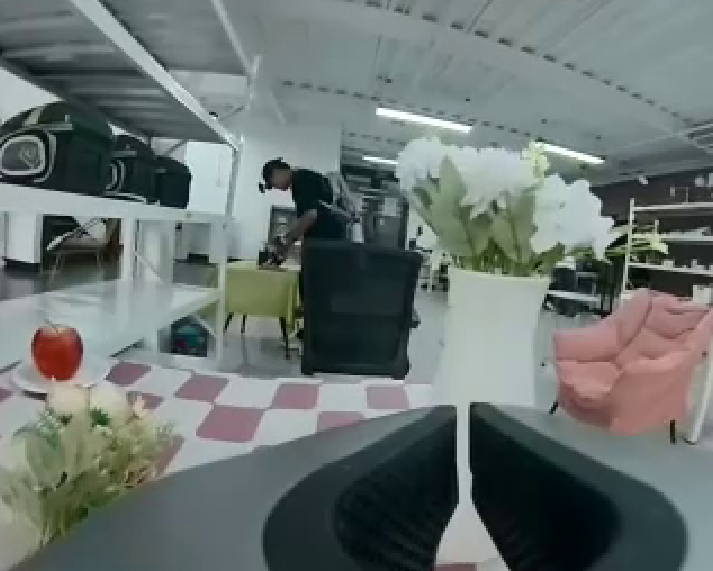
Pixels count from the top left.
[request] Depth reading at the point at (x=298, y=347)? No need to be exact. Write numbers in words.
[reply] Ten feet.
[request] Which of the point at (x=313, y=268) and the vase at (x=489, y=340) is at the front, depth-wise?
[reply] The vase at (x=489, y=340).
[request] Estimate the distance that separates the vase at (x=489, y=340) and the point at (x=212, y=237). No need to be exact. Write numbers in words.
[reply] Eighteen feet.
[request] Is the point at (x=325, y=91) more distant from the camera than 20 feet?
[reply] No.
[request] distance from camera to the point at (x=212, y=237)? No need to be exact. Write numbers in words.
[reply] Seventeen feet.
